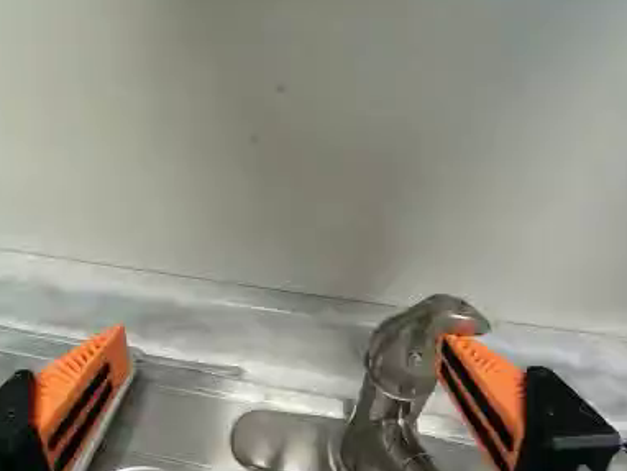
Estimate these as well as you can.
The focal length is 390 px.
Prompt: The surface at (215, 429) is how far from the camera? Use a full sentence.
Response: Relative to the camera, the surface at (215, 429) sits at a depth of 35.3 cm.

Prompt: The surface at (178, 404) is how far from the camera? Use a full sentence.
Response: In this image, the depth of the surface at (178, 404) is roughly 36.7 cm.

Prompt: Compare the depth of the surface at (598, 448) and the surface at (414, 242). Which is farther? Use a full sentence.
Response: Between the surface at (598, 448) and the surface at (414, 242), the one lying at greater depth is the surface at (414, 242).

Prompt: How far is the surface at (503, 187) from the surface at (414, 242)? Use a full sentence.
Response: The distance from the surface at (503, 187) to the surface at (414, 242) is 7.3 cm.

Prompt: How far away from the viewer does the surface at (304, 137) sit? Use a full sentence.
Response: The estimated depth of the surface at (304, 137) from the camera is 26.4 cm.

